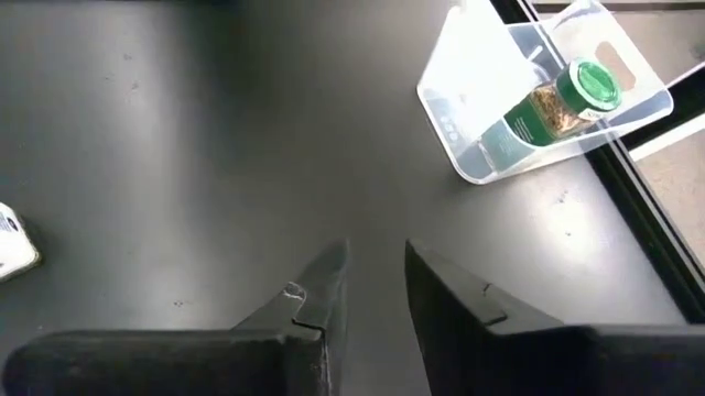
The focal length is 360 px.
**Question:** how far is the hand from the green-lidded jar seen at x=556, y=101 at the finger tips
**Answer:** 22.7 cm

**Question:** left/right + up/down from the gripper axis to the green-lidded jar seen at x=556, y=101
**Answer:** right by 14.1 cm, up by 2.9 cm

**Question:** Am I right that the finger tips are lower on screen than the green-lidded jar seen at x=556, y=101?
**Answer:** yes

